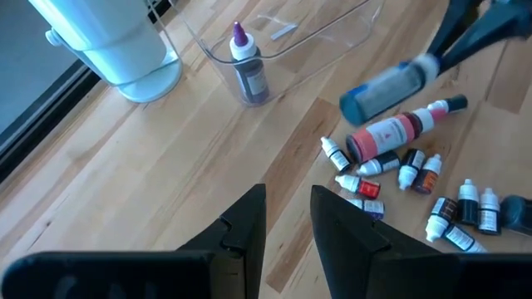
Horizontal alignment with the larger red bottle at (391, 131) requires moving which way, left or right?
right
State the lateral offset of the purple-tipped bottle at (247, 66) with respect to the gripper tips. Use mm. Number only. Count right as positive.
-35
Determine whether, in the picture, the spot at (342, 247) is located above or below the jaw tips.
Below.
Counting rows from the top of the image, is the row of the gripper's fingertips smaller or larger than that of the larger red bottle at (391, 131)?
Larger.
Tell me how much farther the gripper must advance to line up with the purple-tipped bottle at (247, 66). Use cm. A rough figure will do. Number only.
23
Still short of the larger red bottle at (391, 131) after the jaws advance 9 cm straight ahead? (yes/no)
Yes.
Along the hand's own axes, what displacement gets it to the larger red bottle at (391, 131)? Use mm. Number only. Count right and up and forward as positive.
[129, -27, 198]
